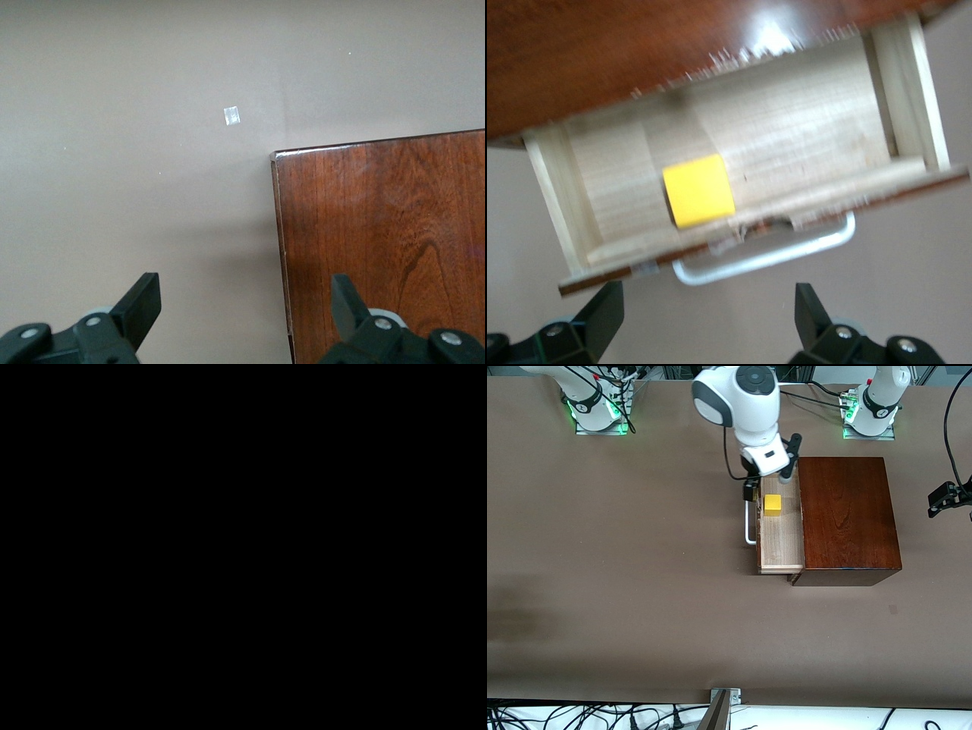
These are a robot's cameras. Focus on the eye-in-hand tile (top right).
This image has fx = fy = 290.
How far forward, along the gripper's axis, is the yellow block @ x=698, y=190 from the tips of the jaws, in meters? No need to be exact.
0.09 m.
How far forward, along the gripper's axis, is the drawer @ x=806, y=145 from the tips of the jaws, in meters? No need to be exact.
0.13 m.
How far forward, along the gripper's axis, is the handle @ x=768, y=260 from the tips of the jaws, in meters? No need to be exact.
0.10 m.
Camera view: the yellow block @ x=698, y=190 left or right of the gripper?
Left.
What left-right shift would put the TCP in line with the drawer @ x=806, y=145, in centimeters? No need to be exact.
8 cm right.
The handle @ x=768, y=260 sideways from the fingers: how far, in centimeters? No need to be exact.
5 cm right.
